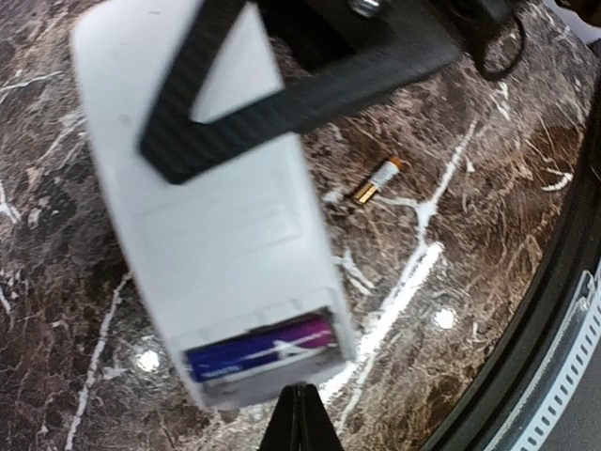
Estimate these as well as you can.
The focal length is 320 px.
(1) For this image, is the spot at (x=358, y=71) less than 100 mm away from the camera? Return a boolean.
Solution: true
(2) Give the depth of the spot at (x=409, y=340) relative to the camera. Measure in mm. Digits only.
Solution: 197
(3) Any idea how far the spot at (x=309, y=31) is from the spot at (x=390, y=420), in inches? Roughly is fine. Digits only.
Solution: 9
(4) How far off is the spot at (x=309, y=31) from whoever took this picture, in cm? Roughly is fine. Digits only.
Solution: 8
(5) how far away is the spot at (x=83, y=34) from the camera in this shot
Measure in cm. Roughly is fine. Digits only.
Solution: 7
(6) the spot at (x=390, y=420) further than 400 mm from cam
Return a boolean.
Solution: false
